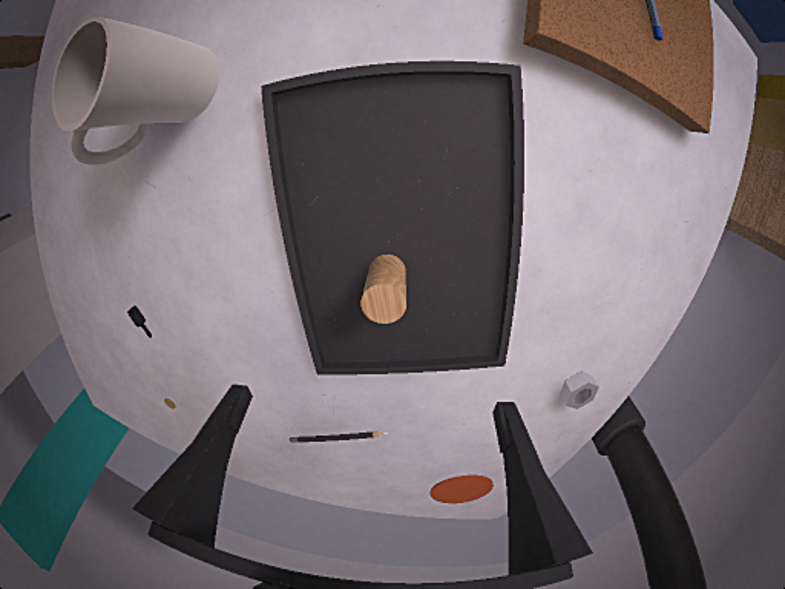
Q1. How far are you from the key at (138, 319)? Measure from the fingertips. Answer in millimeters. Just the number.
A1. 334

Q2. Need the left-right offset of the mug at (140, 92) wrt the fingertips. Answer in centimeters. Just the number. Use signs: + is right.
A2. -13.9

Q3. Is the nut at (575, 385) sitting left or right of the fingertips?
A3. right

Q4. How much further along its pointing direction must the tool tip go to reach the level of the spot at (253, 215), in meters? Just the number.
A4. 0.143

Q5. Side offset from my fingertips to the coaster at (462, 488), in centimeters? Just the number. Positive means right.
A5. +11.6

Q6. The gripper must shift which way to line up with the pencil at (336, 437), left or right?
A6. left

